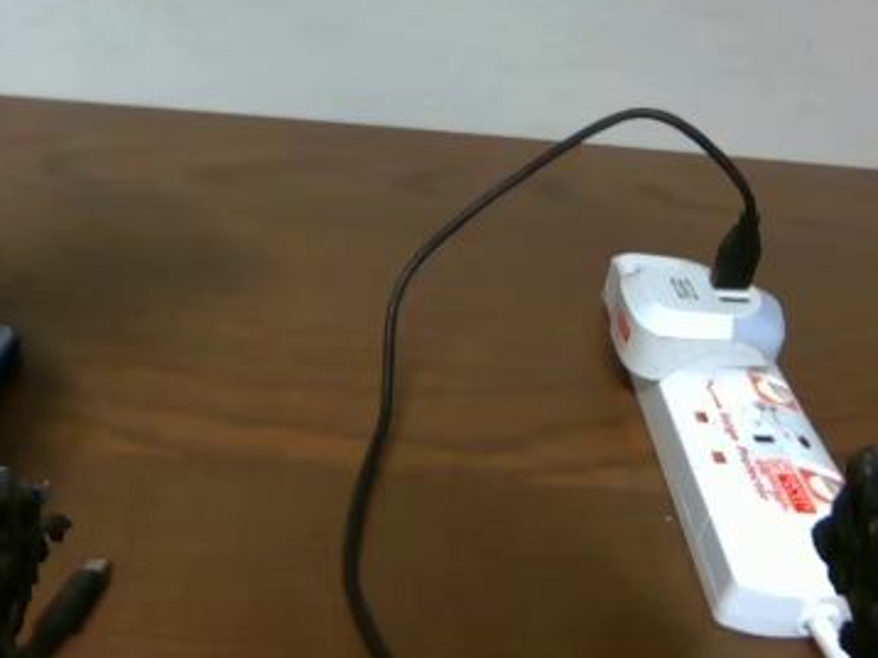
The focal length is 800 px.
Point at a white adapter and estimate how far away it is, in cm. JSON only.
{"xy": [700, 335], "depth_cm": 34.3}
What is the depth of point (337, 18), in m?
0.56
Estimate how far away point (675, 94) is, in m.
0.58
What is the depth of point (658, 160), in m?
0.59
